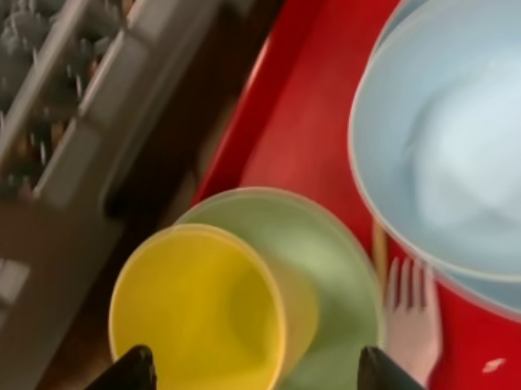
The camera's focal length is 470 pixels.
Q1. How far apart sideways are the gripper tips and the white fork, and in what direction?
Options: left 7.3 cm | right 7.3 cm
A1. right 7.3 cm

Q2. The white fork — how far ahead of the fingertips along the approach axis?
Options: 6.8 cm | 10.9 cm
A2. 10.9 cm

